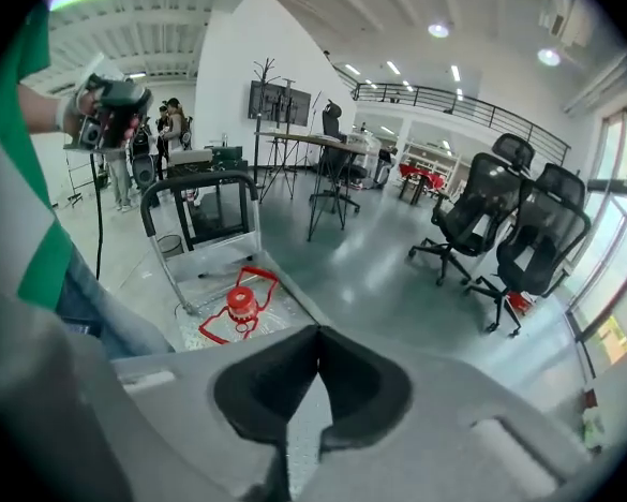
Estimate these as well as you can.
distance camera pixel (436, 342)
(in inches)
27.4 in
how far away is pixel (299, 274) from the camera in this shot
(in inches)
39.2 in
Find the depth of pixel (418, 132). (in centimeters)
434.8 cm
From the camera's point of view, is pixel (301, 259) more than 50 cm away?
yes
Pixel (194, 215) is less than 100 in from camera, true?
yes
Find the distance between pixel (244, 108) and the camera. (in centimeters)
211.5 cm
